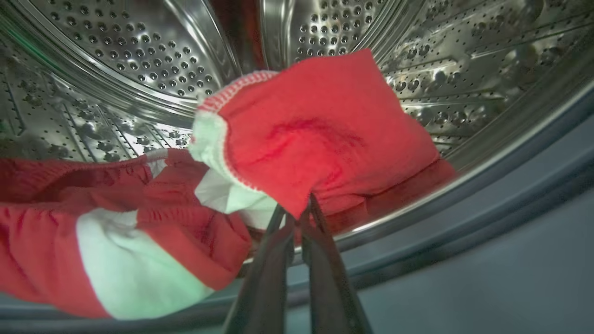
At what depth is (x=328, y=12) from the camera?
0.978 ft

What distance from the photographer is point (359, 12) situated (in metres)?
0.30

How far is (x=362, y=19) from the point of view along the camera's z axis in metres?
0.31

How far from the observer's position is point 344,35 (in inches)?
12.47
